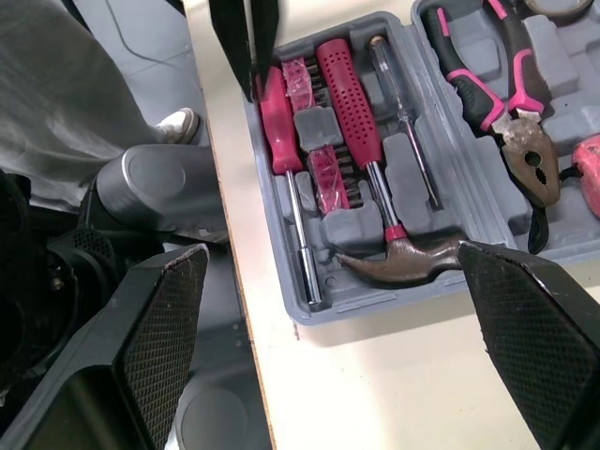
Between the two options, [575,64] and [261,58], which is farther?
[575,64]

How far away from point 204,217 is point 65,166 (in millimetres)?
341

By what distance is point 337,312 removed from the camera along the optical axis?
20.8 centimetres

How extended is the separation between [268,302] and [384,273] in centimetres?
7.5

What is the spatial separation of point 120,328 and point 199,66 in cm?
29.4

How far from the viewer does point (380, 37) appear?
0.854 feet

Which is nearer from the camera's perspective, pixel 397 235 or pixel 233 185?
pixel 397 235

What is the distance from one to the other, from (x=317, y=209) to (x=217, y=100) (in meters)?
0.130

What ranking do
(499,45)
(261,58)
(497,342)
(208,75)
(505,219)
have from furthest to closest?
(208,75)
(499,45)
(505,219)
(261,58)
(497,342)

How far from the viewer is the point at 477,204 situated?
8.22 inches

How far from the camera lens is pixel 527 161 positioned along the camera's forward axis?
212 mm

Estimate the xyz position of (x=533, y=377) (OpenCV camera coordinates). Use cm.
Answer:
(4.5, 3.0, 7.1)

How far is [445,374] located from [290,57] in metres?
0.235

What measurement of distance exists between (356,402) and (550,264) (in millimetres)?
161

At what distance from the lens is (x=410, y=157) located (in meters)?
0.230

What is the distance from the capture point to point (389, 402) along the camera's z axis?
0.660ft

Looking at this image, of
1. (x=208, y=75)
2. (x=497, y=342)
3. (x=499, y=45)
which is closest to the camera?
(x=497, y=342)

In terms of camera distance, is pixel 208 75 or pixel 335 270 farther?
pixel 208 75

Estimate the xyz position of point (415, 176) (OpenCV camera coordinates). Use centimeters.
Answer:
(6.9, -2.9, 22.5)

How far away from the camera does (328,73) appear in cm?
25.9

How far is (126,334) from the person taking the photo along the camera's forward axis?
6.1 cm

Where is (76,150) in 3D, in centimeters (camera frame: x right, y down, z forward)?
(-38.7, -12.5, 62.5)

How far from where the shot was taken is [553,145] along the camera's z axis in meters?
0.210
